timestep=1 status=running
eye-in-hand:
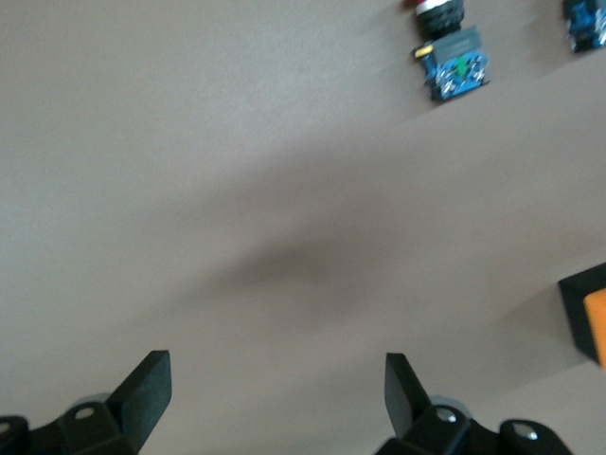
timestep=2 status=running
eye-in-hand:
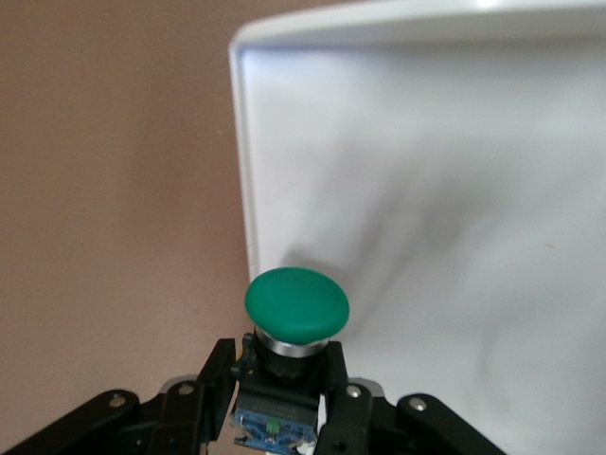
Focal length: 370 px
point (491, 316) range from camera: 240 mm.
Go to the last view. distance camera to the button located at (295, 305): 131 mm.
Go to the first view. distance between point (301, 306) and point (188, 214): 124 mm.
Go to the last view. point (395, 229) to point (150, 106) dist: 174 mm.
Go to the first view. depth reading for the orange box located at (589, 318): 298 mm.
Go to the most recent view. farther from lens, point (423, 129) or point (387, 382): Point (387, 382).
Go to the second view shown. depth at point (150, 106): 231 mm.
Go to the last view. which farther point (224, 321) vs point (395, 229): Point (224, 321).
